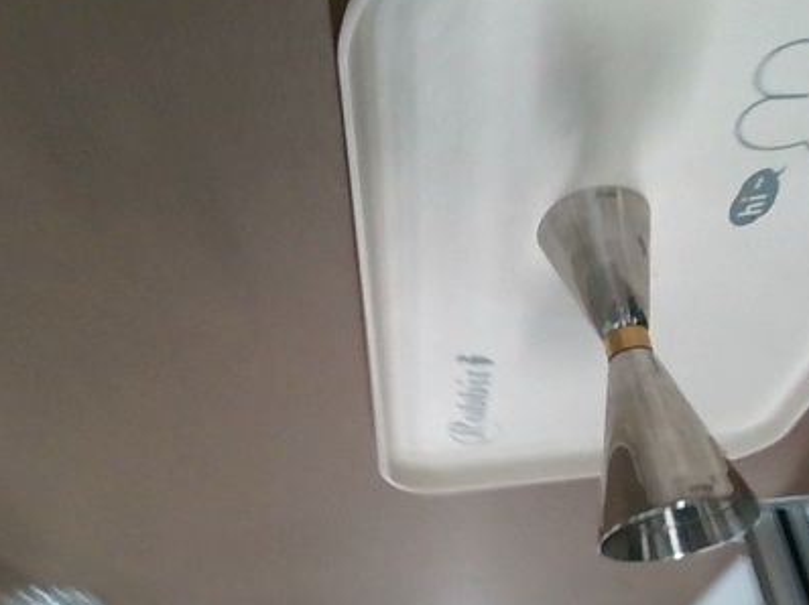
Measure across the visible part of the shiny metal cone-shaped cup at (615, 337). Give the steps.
Physical span ~ 12.3 cm
Edges: (569, 197), (687, 554)
Span in the image = sqrt((687 - 569)**2 + (554 - 197)**2) = 376 px
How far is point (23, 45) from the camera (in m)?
0.196
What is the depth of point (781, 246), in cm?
30.7
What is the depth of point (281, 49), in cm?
20.7
